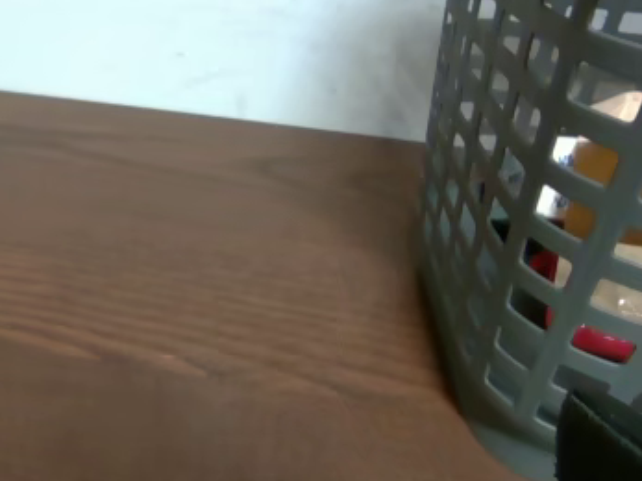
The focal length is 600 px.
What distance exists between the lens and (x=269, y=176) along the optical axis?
51.9cm

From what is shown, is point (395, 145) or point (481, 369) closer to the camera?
point (481, 369)

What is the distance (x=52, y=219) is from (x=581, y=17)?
0.355 metres

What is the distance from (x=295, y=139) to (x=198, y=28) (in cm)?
14.3

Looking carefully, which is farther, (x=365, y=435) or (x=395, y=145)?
(x=395, y=145)

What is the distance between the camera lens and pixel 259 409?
31.0 cm

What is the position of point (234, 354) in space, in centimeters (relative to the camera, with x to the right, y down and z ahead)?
(-5.0, 6.4, 33.8)

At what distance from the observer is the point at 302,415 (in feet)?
1.023

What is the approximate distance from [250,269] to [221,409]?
0.121 meters

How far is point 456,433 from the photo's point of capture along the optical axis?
1.056 ft

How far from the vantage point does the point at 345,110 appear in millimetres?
614

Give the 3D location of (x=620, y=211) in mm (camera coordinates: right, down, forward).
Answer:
(95, -10, 211)

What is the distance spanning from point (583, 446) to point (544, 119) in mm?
168

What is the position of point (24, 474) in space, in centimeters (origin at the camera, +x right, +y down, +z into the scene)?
(-13.1, 10.4, 25.3)

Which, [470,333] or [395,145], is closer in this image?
[470,333]

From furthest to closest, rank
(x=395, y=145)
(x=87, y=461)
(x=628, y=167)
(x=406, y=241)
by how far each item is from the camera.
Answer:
(x=395, y=145) > (x=406, y=241) > (x=87, y=461) > (x=628, y=167)

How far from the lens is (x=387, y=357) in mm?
359

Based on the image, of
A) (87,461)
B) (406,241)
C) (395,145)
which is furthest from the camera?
(395,145)

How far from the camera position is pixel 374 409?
1.067 ft

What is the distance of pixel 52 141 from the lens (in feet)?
1.683

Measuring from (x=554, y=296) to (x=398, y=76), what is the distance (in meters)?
0.399

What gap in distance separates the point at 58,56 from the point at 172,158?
0.186 meters

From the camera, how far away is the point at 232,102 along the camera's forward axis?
0.607 metres
